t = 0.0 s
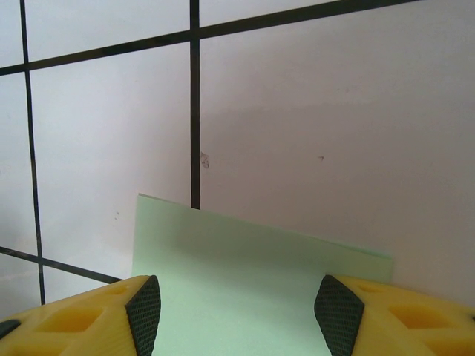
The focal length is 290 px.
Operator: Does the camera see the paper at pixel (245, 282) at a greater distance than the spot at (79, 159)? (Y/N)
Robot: N.
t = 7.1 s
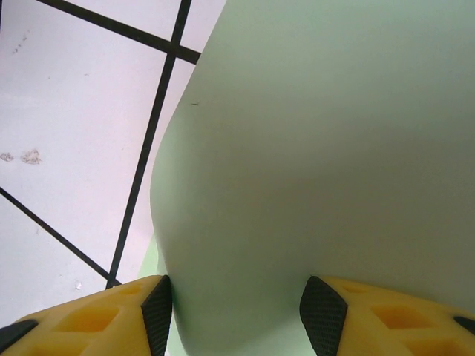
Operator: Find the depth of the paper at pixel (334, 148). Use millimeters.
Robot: 82
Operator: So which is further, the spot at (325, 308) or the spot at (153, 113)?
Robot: spot at (153, 113)
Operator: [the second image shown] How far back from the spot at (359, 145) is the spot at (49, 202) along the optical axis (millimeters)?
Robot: 62
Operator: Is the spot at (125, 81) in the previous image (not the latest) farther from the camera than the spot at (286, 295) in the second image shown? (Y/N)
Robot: Y.
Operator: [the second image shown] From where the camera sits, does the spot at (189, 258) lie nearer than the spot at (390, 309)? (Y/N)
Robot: N.
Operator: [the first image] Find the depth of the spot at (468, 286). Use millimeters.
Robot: 75
